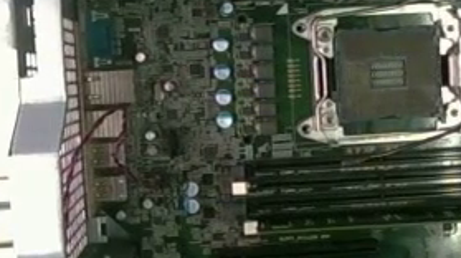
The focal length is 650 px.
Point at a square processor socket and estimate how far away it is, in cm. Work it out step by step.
Location: (389, 70)
Opposite edges: (335, 76), (441, 72)
Size in the image = √((441 - 335)² + (76 - 72)²) = 106 px
Physical size ≈ 5.9 cm
Distance = focal length · physical size / size in the image = 650 · 5.9 / 106 = 36.2 cm
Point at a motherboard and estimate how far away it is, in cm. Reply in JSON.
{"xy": [359, 124], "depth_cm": 36.0}
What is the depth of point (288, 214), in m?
0.356
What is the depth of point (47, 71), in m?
0.223
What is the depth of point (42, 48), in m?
0.223
